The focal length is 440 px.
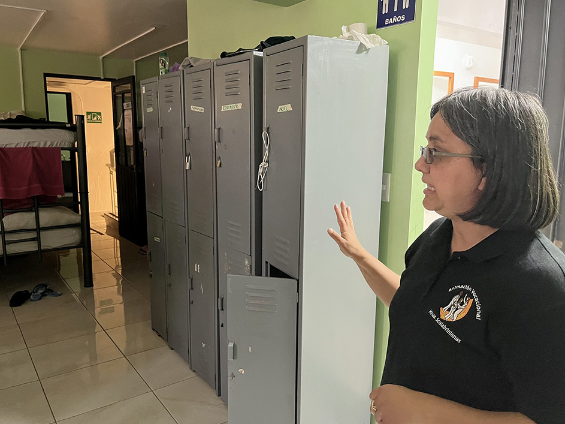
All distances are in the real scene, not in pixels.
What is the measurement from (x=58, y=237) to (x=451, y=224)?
4455 millimetres

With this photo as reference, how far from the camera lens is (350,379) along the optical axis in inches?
85.0

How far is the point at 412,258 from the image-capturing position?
1.20 m

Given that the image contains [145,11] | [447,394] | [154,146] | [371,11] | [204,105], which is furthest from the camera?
[145,11]

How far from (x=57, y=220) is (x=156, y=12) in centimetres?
237

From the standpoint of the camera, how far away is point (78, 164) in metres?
4.60

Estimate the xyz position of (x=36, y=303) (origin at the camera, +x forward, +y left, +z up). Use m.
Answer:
(4.26, 2.37, -0.88)

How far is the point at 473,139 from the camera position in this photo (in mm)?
931

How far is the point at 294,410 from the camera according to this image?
2.06 m

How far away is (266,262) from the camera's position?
2256 millimetres

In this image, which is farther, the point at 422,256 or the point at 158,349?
the point at 158,349

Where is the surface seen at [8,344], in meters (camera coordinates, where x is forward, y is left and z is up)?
(3.43, 2.13, -1.03)

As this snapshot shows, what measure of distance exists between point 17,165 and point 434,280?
4.40 meters

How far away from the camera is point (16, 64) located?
653cm

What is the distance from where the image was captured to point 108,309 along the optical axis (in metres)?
4.13

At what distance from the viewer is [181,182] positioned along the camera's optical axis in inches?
117

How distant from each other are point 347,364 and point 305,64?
140cm

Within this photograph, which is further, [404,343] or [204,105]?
[204,105]

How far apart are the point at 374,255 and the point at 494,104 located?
131 cm

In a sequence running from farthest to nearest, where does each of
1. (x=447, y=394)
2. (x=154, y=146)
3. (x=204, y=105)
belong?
(x=154, y=146)
(x=204, y=105)
(x=447, y=394)

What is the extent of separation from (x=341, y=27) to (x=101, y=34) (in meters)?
4.27

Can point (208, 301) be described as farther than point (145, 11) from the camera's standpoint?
No

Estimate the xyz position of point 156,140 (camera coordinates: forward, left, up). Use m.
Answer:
(3.27, 0.94, 0.53)
